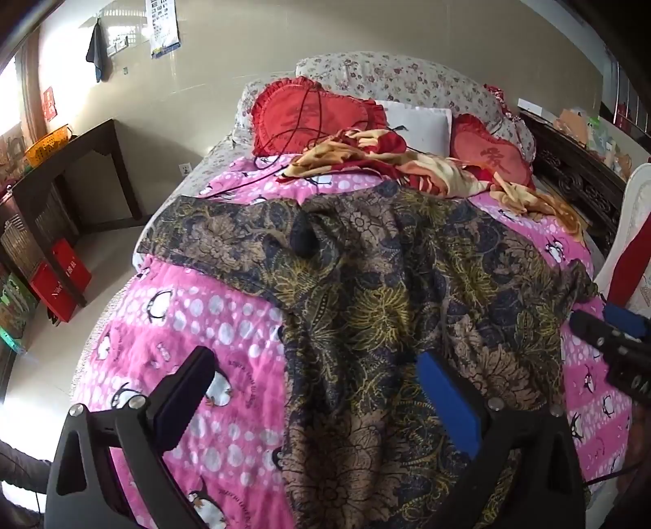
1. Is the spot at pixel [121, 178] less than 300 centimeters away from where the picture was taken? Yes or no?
Yes
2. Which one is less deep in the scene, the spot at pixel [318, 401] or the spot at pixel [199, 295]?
The spot at pixel [318, 401]
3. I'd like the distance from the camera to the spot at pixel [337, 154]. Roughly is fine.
~39 centimeters
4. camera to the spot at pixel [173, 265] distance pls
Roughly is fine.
~33 centimeters
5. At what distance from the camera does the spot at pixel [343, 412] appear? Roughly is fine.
~21 centimeters
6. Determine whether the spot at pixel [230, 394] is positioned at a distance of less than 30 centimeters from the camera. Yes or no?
Yes
